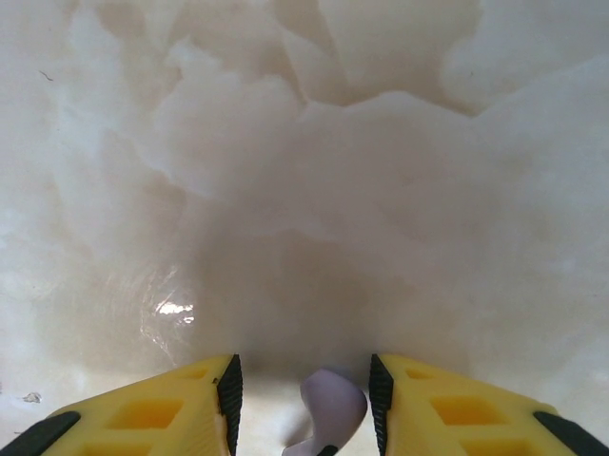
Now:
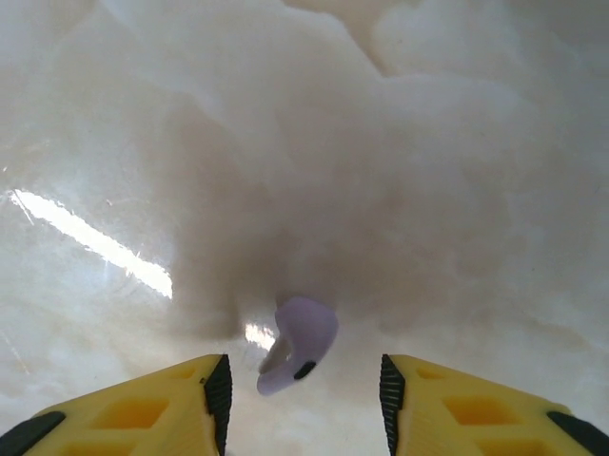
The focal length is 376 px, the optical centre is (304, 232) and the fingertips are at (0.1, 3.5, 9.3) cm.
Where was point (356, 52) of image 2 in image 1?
[432, 110]
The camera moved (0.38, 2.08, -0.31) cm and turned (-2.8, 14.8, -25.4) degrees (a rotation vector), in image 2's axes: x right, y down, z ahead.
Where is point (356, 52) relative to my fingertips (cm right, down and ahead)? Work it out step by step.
Match in image 1: (432, 110)
Lens distortion: small
With the camera's turn undone = (432, 110) rotated by (2.8, -14.8, 25.4) degrees = (375, 142)
Parallax in y = 142 - 52 = 90 px
Pixels from centre = 142 - 232 = -90 px
Depth = (focal length * move down - pixels from centre * move ahead) / parallax = (376 * 2.08 - (-90) * (-0.31)) / 90 = (782.08 - 27.9) / 90 = 754.18 / 90 = 8.4 cm
Right of the camera = (x - centre x) * depth / focal length = (356 - 304) * 8.4 / 376 = 1.2 cm
Down from the camera = (y - centre y) * depth / focal length = (52 - 232) * 8.4 / 376 = -4.0 cm
From the fingertips = (right, down, depth) - fingertips = (1.2, -4.0, 8.4) - (0.1, 3.5, 9.3) = (1.1, -7.5, -0.9) cm
Would closing now pinch that exact spot? no
